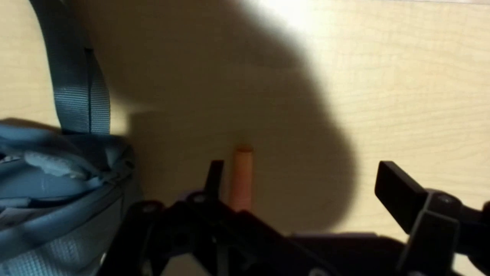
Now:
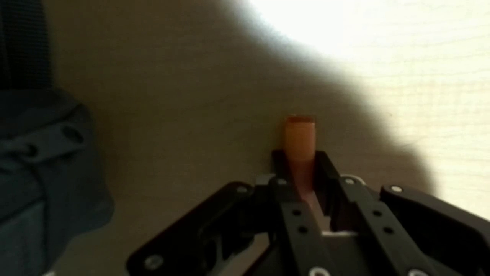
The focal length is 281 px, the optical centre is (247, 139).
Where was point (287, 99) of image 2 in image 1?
[242, 136]
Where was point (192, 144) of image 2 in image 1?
[185, 162]
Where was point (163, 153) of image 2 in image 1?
[168, 167]
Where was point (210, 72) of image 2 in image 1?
[196, 120]
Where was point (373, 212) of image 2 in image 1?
on the gripper
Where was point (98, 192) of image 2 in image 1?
[136, 191]
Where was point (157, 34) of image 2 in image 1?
[166, 99]
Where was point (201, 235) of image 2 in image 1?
on the gripper
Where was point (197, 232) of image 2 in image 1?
on the gripper
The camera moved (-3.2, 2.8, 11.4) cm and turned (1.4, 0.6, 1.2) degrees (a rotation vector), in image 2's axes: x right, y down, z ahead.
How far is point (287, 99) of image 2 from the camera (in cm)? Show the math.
Same point in image 1: (242, 136)
Lens distortion: small
Without the rotation = (242, 136) rotated by (-1.4, -0.6, -1.2) degrees = (239, 143)
Shift in x = 239 − 287 = -48 px
Pixels from centre = 239 − 247 = -8 px
Depth = (focal length × move right − pixels from centre × move ahead) ÷ shift = (281 × (-3.2) − (-8) × 11.4) ÷ (-48) = (-899.2 − (-91.2)) ÷ (-48) = -808 ÷ (-48) = 16.8 cm
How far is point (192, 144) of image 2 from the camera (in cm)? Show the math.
Same point in image 1: (185, 162)
Lens distortion: small
Without the rotation = (185, 162) rotated by (-1.4, -0.6, -1.2) degrees = (182, 170)
Shift in y = 170 − 144 = 26 px
Pixels from centre = 170 − 139 = 31 px
Depth = (focal length × move down − pixels from centre × move ahead) ÷ shift = (281 × 2.8 − 31 × 11.4) ÷ 26 = (786.8 − 353.4) ÷ 26 = 433.4 ÷ 26 = 16.7 cm
